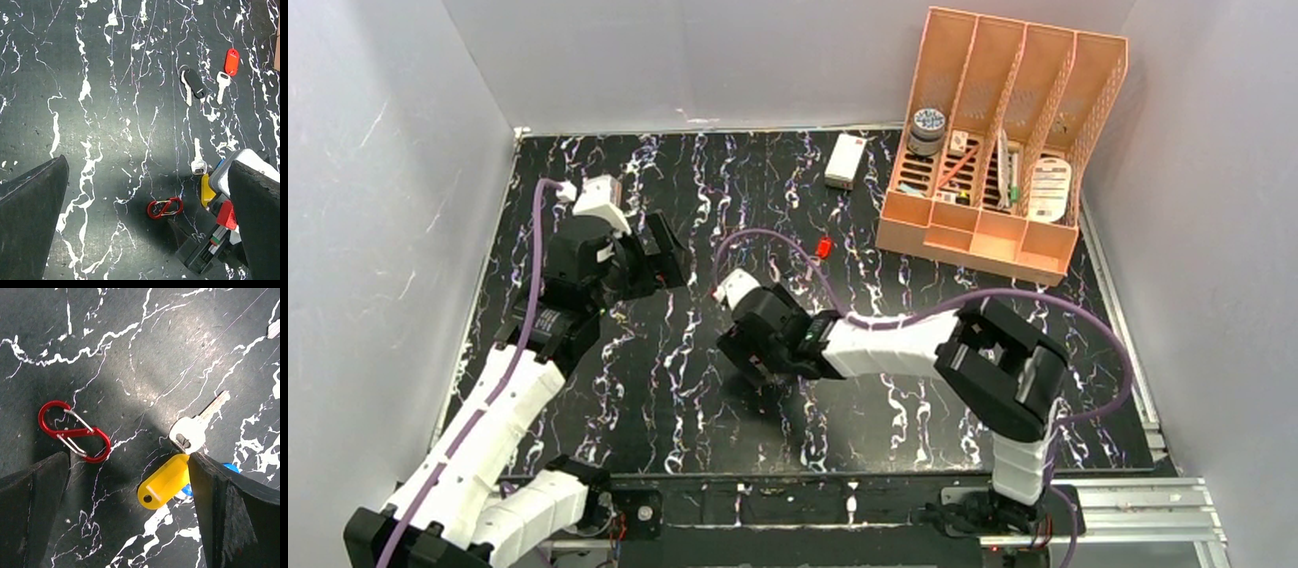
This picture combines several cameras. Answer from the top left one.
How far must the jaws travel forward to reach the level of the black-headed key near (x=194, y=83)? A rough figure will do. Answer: 23 centimetres ahead.
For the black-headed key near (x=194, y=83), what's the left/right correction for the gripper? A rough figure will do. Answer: I'd say 7 centimetres right.
